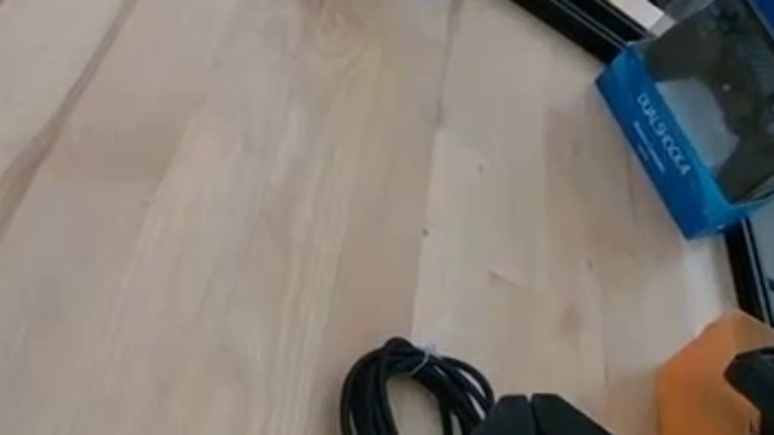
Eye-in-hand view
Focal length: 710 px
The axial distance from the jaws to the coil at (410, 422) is 8 in.
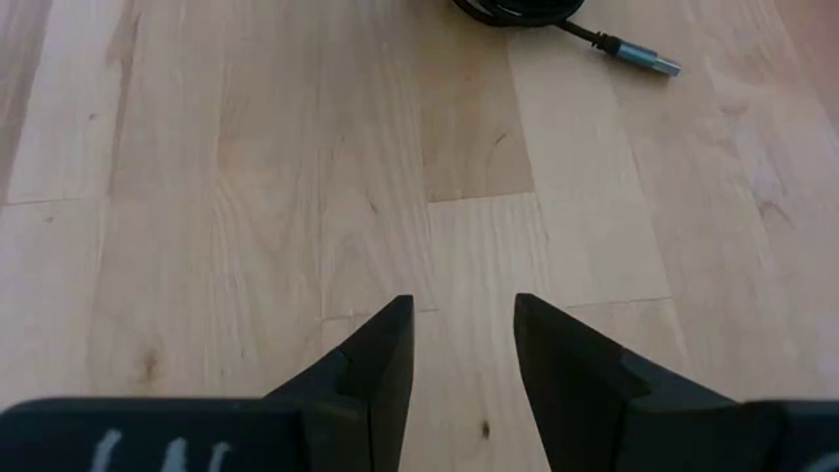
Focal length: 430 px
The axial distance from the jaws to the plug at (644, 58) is 5 in.
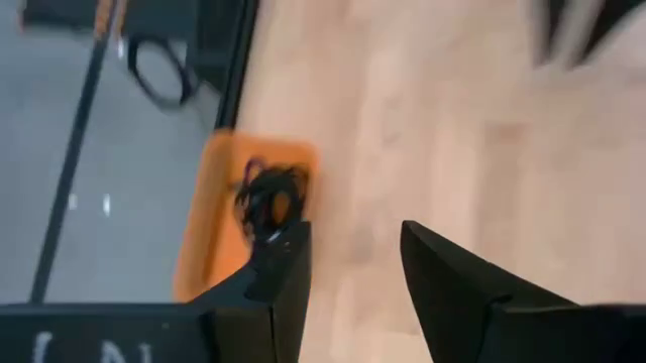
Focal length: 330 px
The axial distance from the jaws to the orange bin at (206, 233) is 9 in.
